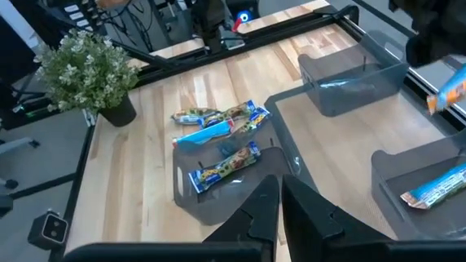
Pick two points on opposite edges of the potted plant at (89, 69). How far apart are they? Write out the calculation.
Real span ≈ 15.7 cm
Edge pixels: (80, 107), (98, 35)
Span in the image = √((98 - 80)² + (107 - 35)²) = 74 px
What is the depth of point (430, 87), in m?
0.522
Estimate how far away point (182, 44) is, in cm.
86.7
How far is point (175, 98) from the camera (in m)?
0.693
